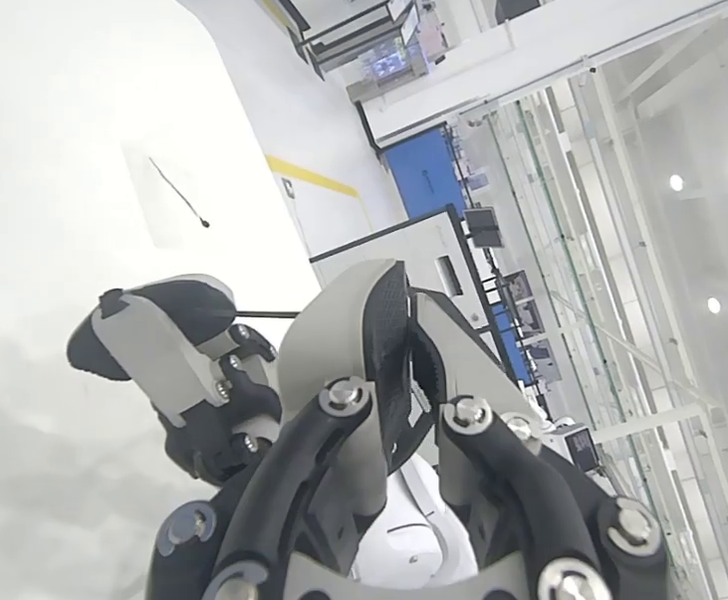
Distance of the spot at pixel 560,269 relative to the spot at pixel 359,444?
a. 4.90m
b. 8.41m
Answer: a
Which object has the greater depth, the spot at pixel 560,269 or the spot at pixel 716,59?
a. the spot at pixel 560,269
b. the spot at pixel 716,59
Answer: a
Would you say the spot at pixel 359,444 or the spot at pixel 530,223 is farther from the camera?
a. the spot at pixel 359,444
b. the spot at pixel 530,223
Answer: b
